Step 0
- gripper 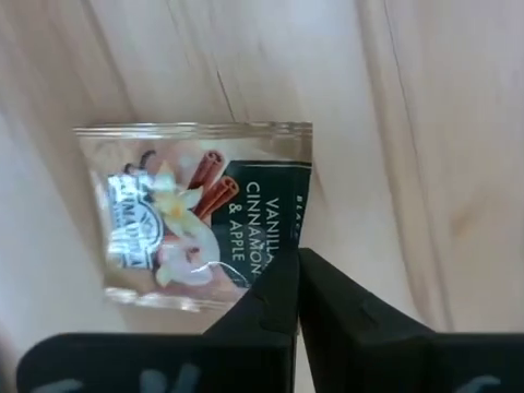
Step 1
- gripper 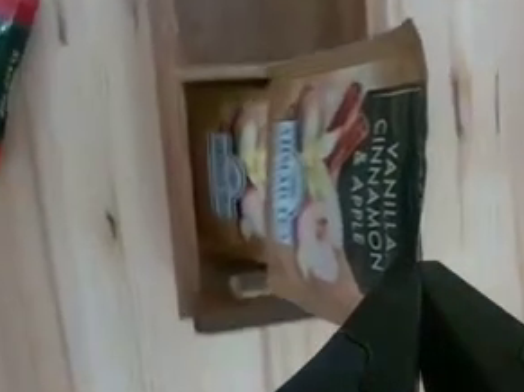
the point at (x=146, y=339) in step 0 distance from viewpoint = 0.036 m
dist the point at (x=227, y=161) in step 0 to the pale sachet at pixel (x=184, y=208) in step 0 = 0.022 m
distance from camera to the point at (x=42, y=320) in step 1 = 0.249 m
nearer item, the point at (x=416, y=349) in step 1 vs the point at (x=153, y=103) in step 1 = the point at (x=416, y=349) in step 1
